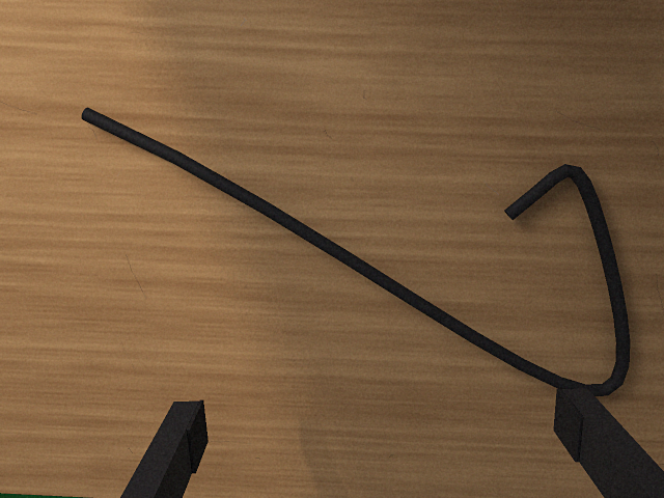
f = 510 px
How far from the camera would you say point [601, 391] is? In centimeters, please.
26.9 centimeters
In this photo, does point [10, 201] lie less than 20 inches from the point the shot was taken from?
yes
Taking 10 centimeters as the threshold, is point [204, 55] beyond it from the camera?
yes
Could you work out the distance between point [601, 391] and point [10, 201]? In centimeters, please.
32.0 centimeters
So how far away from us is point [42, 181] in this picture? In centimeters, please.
25.8 centimeters
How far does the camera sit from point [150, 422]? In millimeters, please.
292 millimeters
